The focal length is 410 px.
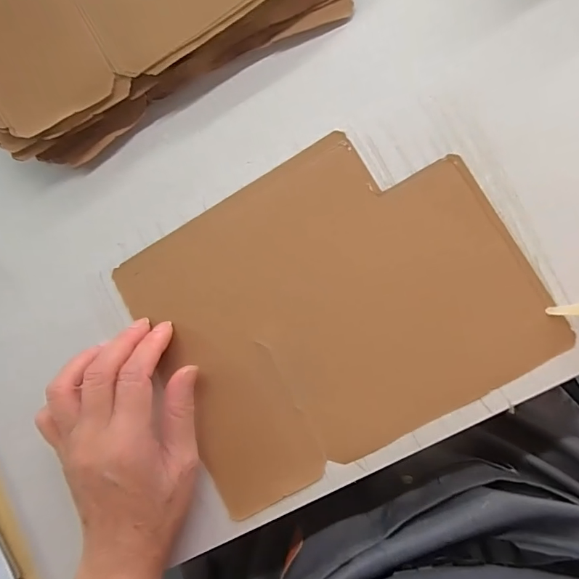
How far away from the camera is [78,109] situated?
0.897ft

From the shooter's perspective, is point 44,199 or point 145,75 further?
point 44,199

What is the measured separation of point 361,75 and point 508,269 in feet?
0.529

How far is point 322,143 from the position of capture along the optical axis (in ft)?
0.937

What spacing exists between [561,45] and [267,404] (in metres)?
0.302

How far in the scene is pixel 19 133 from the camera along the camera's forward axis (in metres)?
0.268

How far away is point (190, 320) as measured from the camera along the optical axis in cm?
29.0

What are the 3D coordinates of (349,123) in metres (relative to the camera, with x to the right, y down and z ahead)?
(0.040, -0.113, 0.284)

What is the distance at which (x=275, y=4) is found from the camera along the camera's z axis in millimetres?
280

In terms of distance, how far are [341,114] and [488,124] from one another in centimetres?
9.6

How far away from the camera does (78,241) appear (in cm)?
29.9

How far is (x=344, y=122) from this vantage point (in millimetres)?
284

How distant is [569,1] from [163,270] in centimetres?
32.0

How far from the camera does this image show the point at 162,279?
29.3 cm

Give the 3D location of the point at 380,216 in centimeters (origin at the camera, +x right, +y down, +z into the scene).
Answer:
(6.0, -4.9, 28.1)

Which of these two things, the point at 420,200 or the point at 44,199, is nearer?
the point at 420,200

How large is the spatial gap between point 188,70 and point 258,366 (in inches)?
8.28

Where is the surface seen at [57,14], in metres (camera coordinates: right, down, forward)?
(-0.151, -0.177, 0.262)

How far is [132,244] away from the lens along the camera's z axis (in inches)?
11.63

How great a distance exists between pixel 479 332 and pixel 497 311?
0.018 m

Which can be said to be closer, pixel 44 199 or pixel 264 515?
pixel 264 515
